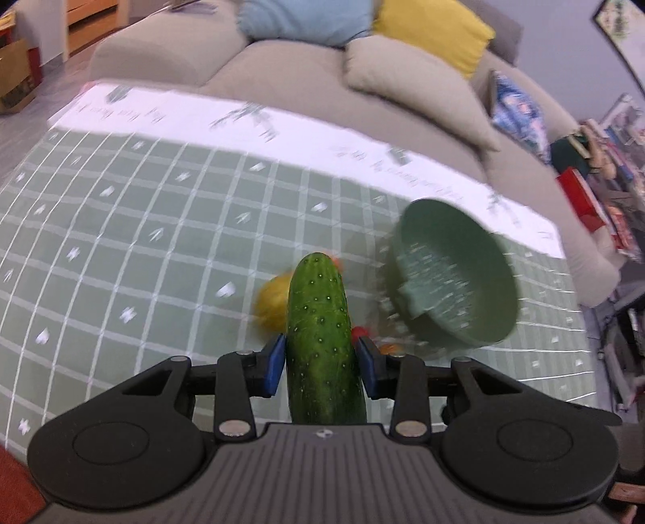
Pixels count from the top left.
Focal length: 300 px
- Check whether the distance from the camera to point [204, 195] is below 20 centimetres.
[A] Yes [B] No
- B
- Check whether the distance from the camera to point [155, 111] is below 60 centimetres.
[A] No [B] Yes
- B
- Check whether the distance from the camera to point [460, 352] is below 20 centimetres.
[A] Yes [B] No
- B
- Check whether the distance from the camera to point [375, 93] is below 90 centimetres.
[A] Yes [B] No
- A
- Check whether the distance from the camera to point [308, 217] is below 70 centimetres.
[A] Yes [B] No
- A
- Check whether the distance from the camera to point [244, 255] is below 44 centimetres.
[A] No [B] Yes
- B
